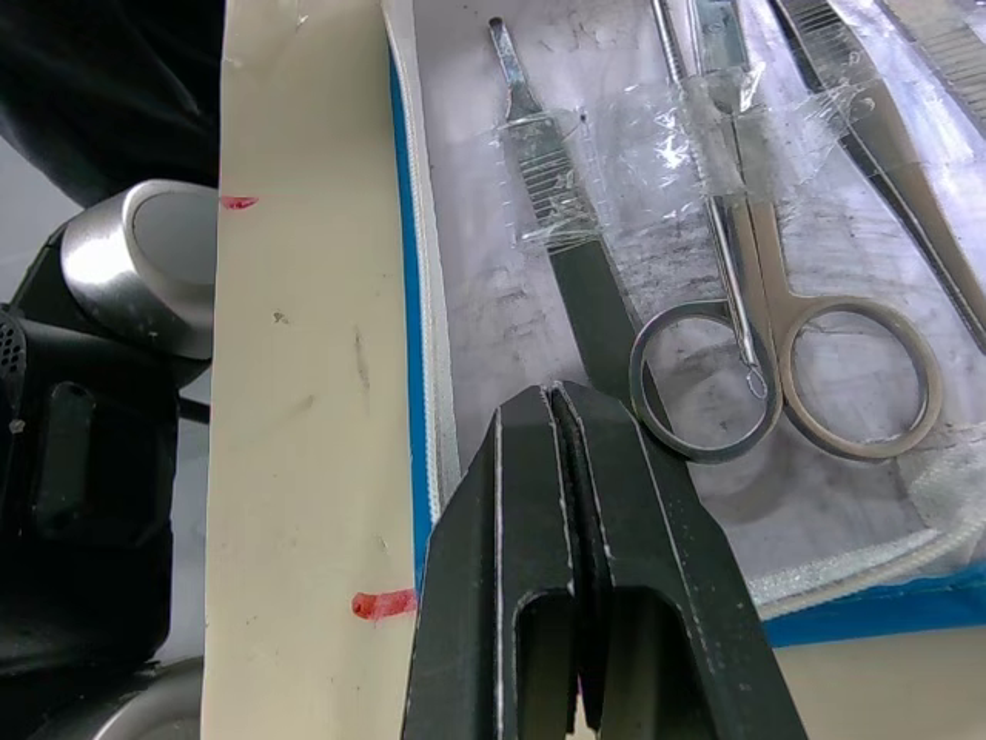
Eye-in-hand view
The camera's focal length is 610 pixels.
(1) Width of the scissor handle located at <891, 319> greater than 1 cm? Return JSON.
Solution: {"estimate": true}
